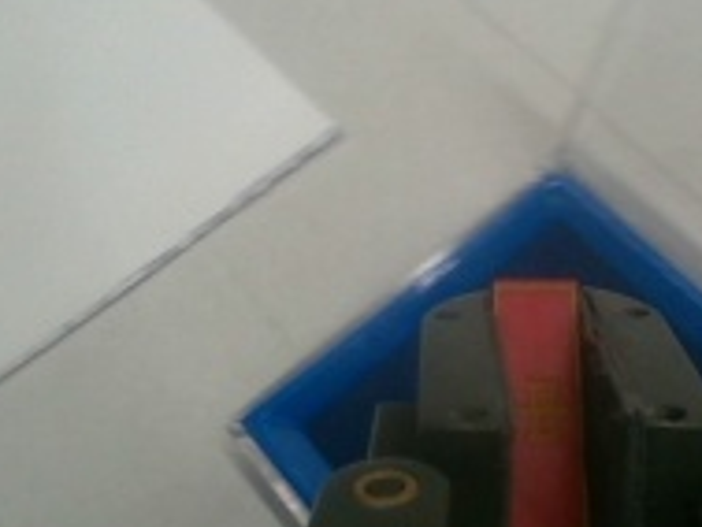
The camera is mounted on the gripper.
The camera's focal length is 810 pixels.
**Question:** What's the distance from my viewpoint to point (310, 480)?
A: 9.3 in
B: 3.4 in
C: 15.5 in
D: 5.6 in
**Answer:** D

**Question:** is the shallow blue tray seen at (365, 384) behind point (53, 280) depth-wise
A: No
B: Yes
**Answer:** A

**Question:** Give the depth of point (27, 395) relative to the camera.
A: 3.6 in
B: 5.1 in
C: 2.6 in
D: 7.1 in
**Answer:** D

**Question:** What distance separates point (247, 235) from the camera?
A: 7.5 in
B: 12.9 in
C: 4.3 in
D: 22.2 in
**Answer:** A

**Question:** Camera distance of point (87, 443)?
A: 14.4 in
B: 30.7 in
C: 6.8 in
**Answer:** C

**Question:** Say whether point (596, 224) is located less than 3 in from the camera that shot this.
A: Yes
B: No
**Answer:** B

